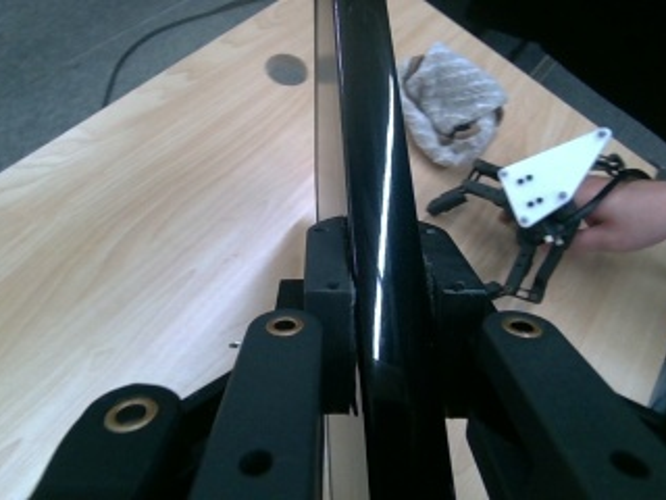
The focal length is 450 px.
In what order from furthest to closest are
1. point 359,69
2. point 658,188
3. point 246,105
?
point 246,105 > point 658,188 > point 359,69

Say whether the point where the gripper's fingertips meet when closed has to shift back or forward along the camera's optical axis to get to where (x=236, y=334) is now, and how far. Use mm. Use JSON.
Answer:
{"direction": "forward", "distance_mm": 274}

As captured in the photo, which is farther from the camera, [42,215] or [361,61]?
[42,215]

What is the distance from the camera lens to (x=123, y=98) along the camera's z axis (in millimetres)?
458

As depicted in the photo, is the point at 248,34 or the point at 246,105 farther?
the point at 248,34

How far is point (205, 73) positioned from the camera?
49.3cm

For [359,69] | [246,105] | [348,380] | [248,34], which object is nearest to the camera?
[348,380]

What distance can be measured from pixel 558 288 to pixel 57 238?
1.597 feet

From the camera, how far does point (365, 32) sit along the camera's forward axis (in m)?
0.113

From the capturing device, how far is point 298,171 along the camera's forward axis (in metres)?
0.467

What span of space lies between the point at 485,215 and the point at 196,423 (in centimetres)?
47.0

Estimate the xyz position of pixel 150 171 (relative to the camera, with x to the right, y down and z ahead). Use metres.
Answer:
(-0.175, -0.075, 0.431)

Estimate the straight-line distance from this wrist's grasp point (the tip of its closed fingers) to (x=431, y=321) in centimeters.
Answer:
3.1

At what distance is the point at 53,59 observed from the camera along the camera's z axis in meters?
1.233

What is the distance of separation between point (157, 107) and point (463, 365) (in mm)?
463

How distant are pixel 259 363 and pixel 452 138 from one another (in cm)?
47.5

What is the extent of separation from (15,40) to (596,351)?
154.1 centimetres

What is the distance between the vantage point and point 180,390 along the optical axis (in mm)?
358

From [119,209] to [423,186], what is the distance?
306 mm

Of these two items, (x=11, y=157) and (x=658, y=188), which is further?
(x=11, y=157)

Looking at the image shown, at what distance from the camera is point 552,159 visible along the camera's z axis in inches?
14.15

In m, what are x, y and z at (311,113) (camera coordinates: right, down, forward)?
(-0.024, -0.151, 0.502)

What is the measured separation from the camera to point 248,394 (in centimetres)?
6.1

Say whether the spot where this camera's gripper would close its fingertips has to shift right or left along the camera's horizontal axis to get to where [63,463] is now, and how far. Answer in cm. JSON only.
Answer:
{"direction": "left", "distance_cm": 4.0}

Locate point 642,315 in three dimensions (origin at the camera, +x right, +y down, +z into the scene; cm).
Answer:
(33.1, 7.0, 48.4)

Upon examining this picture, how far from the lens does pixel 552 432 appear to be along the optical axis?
0.179ft

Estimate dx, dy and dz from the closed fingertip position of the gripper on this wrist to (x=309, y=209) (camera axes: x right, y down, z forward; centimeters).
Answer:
(-3.3, -4.2, 33.9)
